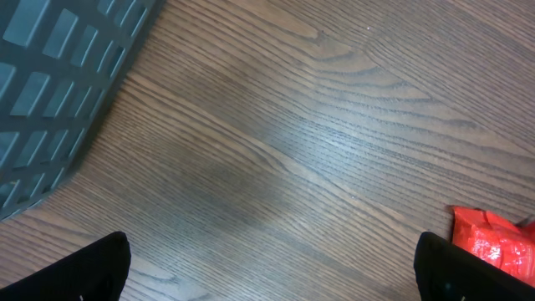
end effector lateral offset to the long orange pasta package (mm; positive means right)	215
